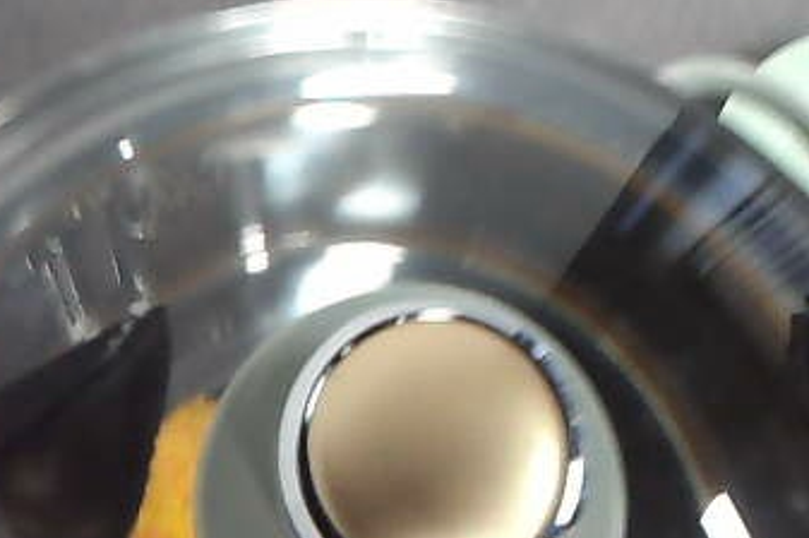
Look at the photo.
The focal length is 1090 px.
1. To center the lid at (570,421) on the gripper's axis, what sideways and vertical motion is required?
You'd move 1.4 centimeters to the right and 3.2 centimeters down.
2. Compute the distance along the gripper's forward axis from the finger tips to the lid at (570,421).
2.8 centimeters from the fingertips.
